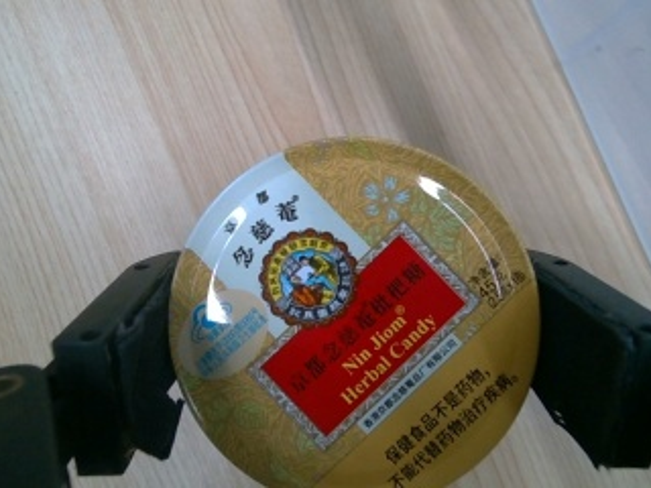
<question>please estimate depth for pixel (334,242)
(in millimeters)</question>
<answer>Around 79 mm</answer>
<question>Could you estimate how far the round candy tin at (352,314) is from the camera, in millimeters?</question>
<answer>Around 80 mm</answer>
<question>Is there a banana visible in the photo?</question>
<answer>No, there is no banana visible in the photo.</answer>
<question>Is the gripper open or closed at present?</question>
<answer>Partly open, around a tin.</answer>
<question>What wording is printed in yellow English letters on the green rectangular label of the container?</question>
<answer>The rectangular label is red rather than green, and its yellow English lettering reads "Nin Jiom Herbal Candy".</answer>
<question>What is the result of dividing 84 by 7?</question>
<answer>It is 12.</answer>
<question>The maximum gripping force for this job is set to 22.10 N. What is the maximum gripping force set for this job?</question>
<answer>The maximum gripping force is set to 22.10 N.</answer>
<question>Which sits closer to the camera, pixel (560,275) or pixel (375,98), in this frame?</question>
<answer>Pixel (560,275)</answer>
